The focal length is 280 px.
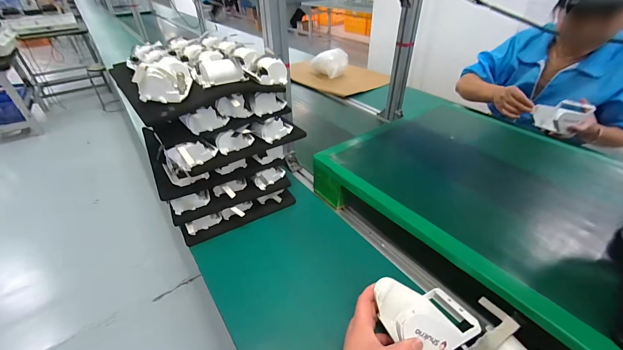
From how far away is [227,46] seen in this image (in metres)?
0.610

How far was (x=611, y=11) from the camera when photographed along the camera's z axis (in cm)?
69.7

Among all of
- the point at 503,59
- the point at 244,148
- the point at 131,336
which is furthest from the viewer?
the point at 131,336

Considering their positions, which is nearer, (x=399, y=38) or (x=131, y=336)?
(x=399, y=38)

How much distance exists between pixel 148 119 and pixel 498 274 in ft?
1.881

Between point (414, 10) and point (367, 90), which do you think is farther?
point (367, 90)

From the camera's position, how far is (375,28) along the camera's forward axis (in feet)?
6.550

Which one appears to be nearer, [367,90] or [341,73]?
[367,90]

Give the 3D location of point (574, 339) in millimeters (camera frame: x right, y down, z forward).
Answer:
(305, 191, 322)

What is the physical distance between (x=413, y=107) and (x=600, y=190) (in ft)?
1.857

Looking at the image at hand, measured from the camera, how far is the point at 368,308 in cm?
39.2

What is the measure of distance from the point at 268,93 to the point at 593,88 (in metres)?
1.002

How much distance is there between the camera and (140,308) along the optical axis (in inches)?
47.68

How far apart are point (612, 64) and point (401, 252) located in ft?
2.861

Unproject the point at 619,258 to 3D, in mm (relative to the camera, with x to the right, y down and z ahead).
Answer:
(477, 129, 430)

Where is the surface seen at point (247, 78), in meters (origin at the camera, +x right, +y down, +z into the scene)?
(-0.117, -0.177, 0.507)

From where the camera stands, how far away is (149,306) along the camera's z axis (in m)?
1.226

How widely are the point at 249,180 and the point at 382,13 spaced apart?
178.9cm

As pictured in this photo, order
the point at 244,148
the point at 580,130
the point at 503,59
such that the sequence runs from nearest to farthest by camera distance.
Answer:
1. the point at 244,148
2. the point at 580,130
3. the point at 503,59

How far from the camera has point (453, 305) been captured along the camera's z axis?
1.296ft

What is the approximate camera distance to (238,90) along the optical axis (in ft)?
1.629

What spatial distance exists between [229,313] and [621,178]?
2.611 feet

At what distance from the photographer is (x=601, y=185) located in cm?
56.4
